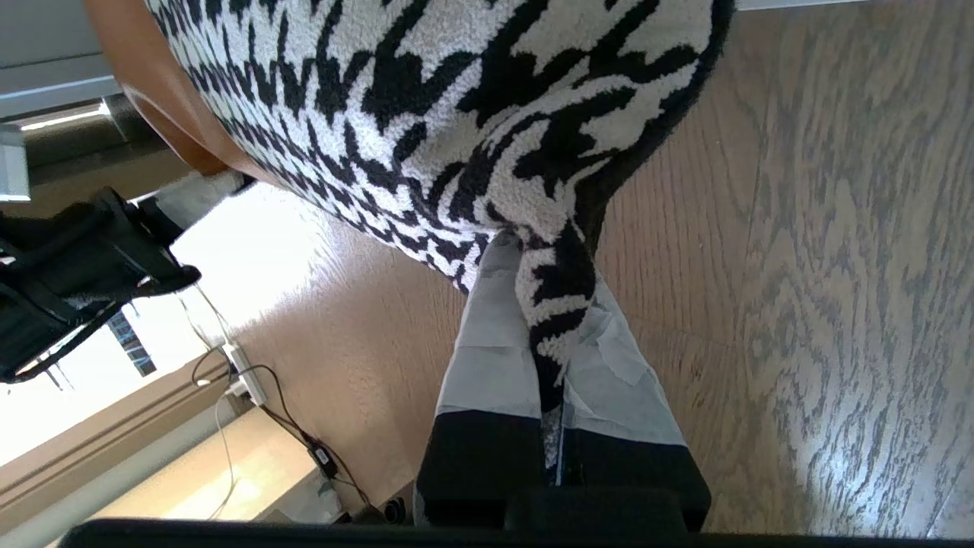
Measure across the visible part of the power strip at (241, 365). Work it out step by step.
True span ≈ 21.8 cm
Endpoints: (228, 342), (263, 405)
Span in the image = √((263 - 228)² + (405 - 342)²) = 72 px
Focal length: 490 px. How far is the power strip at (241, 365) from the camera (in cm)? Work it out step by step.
Distance from the camera = focal length × true span / span in the image = 490 × 21.8 / 72 = 148.4 cm
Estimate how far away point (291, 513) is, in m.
1.343
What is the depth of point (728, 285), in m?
0.322
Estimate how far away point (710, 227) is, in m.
0.310
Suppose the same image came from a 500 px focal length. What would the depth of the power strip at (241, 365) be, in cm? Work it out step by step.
Distance from the camera = focal length × true span / span in the image = 500 × 21.8 / 72 = 151.4 cm
